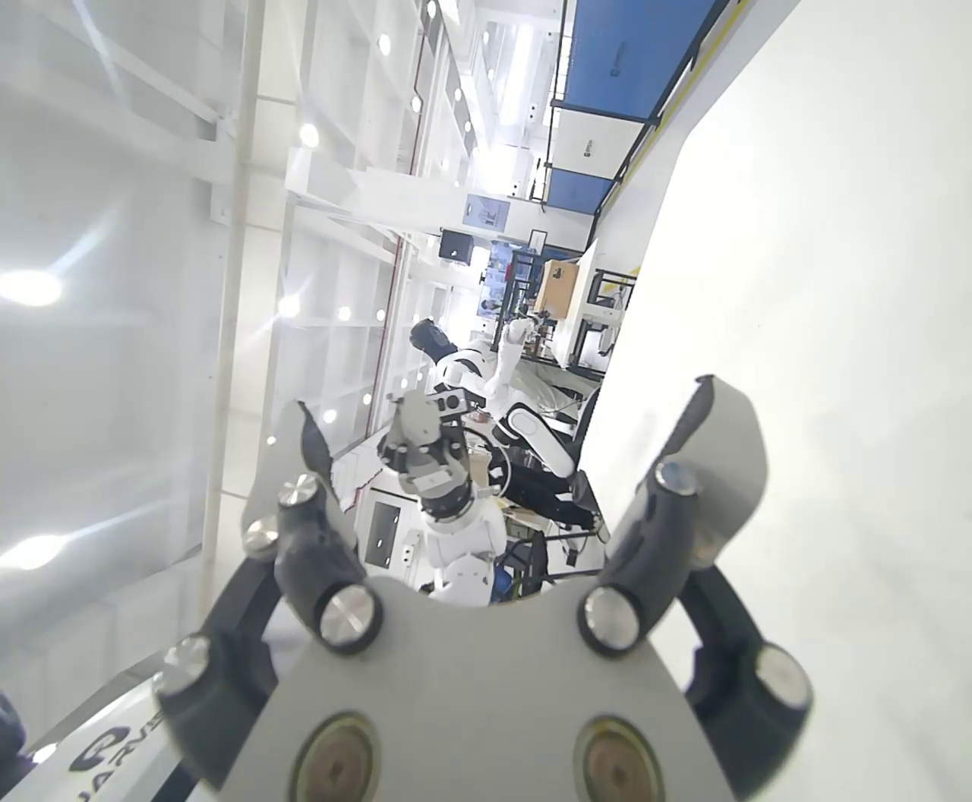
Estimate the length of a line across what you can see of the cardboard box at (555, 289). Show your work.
Actual size ≈ 27.1 cm
Edge pixels: (549, 315), (563, 261)
Size in the image = √((563 - 549)² + (315 - 261)²) = 56 px
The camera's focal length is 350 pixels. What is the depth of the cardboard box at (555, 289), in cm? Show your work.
Depth = focal length × actual size / size in the image = 350 × 27.1 / 56 = 169.4 cm
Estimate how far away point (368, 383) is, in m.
5.190
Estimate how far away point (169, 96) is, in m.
2.249
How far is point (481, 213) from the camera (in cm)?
445.0
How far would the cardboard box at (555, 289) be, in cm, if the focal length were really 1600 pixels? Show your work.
Depth = focal length × actual size / size in the image = 1600 × 27.1 / 56 = 774.3 cm
